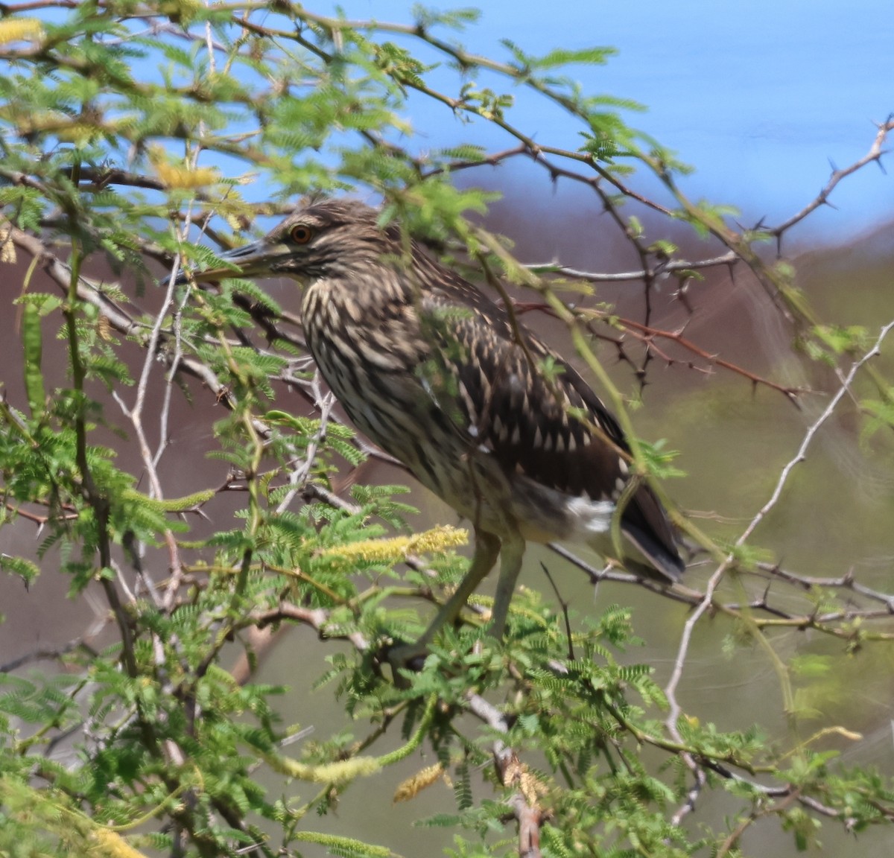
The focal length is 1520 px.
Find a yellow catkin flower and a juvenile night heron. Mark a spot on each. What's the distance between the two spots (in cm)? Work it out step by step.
Yellow catkin flower: at (401, 544), depth ~ 86.8 cm
Juvenile night heron: at (461, 397), depth ~ 101.3 cm
Difference across the image ~ 9.4 cm
Depth difference = 101.3 - 86.8 = 14.5 cm
Distance = sqrt(difference across the image**2 + depth difference**2) = sqrt(9.4**2 + 14.5**2) = 17.3 cm
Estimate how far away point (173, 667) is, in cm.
75.8
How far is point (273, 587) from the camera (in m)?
0.811
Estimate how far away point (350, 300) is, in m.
1.049
